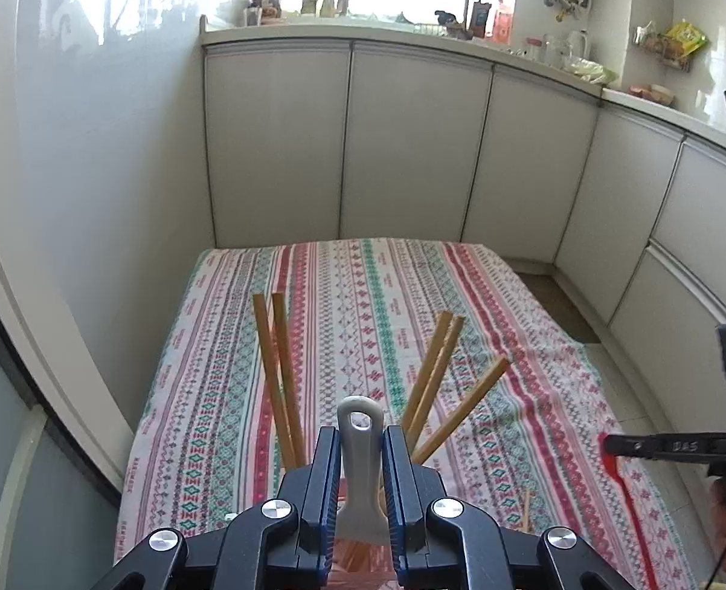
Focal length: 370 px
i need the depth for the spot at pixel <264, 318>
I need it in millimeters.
209

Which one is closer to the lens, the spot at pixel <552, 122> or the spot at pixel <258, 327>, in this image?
spot at pixel <258, 327>

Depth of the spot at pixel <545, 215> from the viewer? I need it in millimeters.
1175

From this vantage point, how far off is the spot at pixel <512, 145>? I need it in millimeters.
1028

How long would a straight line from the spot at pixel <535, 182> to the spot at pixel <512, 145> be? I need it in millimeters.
158

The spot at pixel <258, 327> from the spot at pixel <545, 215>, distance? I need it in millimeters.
1231

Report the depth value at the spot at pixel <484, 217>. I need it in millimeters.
1172

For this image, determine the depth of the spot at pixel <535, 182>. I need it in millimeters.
1102

